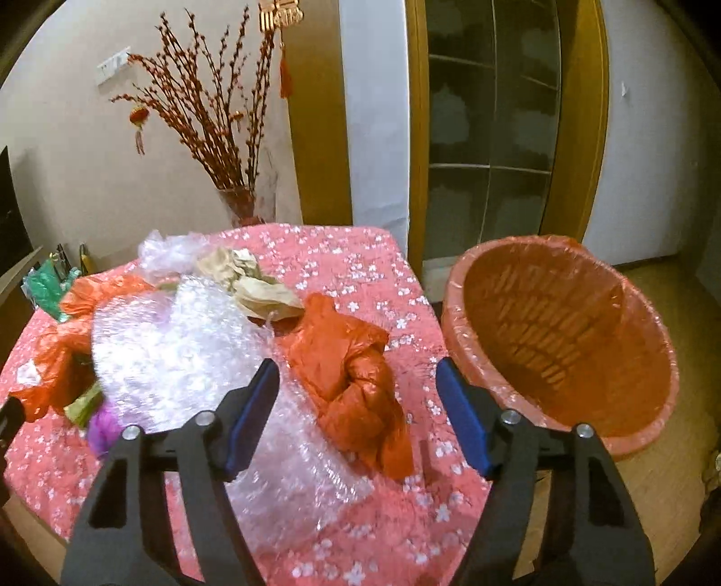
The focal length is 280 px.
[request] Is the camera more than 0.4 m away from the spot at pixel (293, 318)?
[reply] no
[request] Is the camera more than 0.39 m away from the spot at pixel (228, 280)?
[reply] no
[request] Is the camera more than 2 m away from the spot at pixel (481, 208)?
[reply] no
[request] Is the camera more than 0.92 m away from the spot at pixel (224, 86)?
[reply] no
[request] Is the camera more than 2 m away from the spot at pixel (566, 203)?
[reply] no
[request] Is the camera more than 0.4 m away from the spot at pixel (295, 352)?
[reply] no
